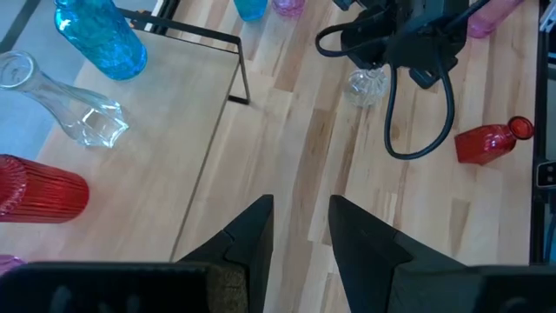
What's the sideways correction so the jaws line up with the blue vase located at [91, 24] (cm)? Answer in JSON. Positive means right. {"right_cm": -20.2}
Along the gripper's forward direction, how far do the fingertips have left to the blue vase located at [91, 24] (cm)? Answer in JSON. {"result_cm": 21.5}
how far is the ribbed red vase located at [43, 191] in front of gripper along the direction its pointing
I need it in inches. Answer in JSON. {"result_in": 5.5}
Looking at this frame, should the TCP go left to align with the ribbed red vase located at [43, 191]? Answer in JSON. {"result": true}
